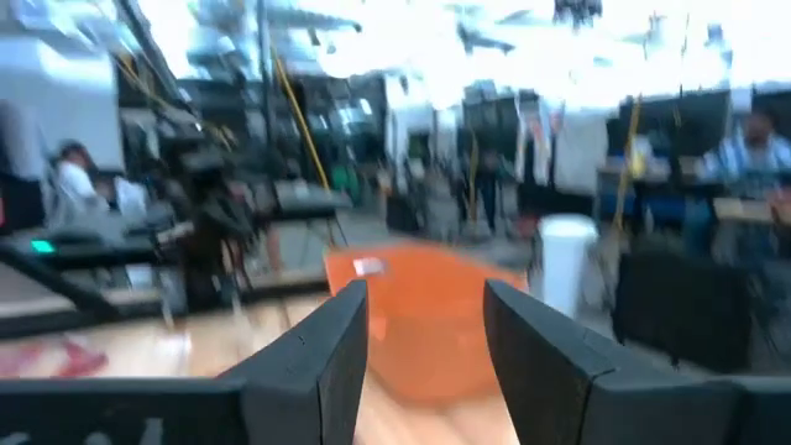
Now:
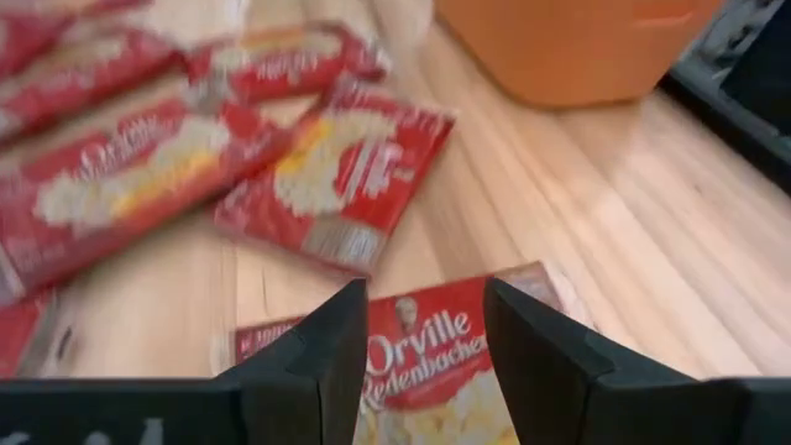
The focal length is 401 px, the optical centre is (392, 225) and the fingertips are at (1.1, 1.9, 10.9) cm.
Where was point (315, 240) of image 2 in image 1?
out of view
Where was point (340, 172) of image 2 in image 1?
out of view
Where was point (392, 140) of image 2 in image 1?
out of view
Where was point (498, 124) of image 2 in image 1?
[389, 421]
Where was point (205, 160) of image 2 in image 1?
out of view
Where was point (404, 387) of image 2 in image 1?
out of view
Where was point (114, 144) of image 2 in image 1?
out of view
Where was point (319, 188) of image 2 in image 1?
out of view
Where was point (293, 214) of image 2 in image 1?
out of view
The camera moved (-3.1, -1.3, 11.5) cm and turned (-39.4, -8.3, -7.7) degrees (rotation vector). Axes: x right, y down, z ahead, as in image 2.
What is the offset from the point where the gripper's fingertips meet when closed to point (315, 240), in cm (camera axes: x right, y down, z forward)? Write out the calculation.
Same point in image 1: out of view, so can't triangulate
Depth ≈ 22.2 cm
Right of the camera = (x - centre x) · depth / focal length = (315 - 392) · 22.2 / 401 = -4.3 cm
Down from the camera = (y - centre y) · depth / focal length = (240 - 225) · 22.2 / 401 = 0.8 cm
From the fingertips = (right, down, depth) - fingertips = (-4.3, 0.8, 22.2) - (1.1, 1.9, 10.9) = (-5.4, -1.1, 11.3) cm
Would closing now pinch that exact spot? no
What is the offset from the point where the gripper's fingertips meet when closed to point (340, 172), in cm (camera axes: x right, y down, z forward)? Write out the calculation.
Same point in image 1: out of view, so can't triangulate
Depth ≈ 25.6 cm
Right of the camera = (x - centre x) · depth / focal length = (340 - 392) · 25.6 / 401 = -3.3 cm
Down from the camera = (y - centre y) · depth / focal length = (172 - 225) · 25.6 / 401 = -3.4 cm
From the fingertips = (right, down, depth) - fingertips = (-3.3, -3.4, 25.6) - (1.1, 1.9, 10.9) = (-4.4, -5.3, 14.7) cm
Would closing now pinch that exact spot? no
